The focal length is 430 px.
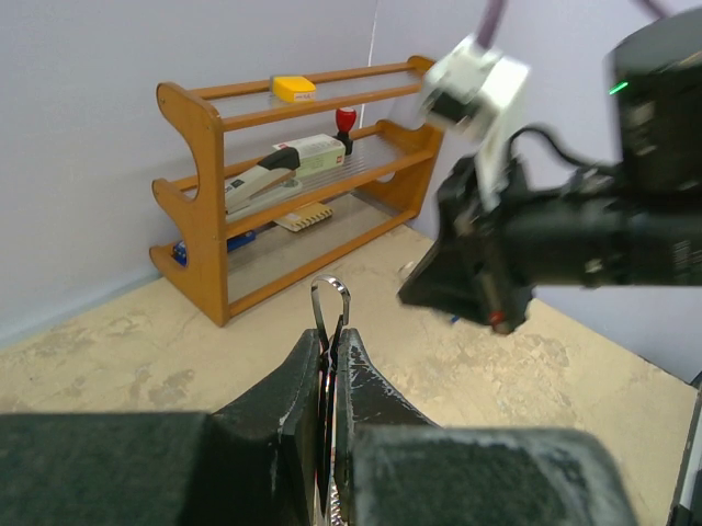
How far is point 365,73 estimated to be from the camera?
2.223ft

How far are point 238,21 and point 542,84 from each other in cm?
46.1

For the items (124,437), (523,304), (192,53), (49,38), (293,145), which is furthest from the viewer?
(293,145)

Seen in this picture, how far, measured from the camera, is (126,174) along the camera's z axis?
0.581 meters

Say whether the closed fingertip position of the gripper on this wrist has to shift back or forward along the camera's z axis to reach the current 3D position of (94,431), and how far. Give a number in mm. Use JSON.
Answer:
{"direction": "back", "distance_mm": 115}

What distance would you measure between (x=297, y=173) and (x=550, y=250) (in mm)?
481

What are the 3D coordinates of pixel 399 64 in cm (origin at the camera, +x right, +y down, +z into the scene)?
(7.6, -35.8, 75.0)

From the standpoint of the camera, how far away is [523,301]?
251 millimetres

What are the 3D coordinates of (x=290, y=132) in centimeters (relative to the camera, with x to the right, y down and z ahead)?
(-12.0, -24.3, 77.0)

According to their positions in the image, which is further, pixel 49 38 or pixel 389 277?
pixel 389 277

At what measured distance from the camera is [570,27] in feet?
1.963

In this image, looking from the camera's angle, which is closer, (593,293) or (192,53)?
(192,53)

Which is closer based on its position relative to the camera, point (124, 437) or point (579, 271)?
point (124, 437)

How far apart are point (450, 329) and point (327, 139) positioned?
36.2cm

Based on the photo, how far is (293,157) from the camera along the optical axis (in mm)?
595

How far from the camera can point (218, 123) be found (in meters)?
0.422

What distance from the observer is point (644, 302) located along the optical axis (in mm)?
677

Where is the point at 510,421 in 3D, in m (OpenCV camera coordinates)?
(0.197, 0.198, 0.543)

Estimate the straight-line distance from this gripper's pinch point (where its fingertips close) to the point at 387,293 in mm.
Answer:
559

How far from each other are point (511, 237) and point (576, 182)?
43 millimetres

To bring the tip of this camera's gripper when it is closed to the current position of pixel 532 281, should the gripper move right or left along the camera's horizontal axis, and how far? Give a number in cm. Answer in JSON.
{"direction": "right", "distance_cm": 10.6}

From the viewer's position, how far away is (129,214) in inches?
24.14

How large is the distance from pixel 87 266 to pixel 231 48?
374mm

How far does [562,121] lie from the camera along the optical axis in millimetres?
653

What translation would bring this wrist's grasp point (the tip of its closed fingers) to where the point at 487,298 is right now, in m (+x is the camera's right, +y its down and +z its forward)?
(0.086, -0.006, 0.106)

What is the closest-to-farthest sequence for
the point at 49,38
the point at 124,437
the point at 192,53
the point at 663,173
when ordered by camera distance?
the point at 124,437
the point at 663,173
the point at 49,38
the point at 192,53

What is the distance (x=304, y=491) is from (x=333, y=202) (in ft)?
2.809
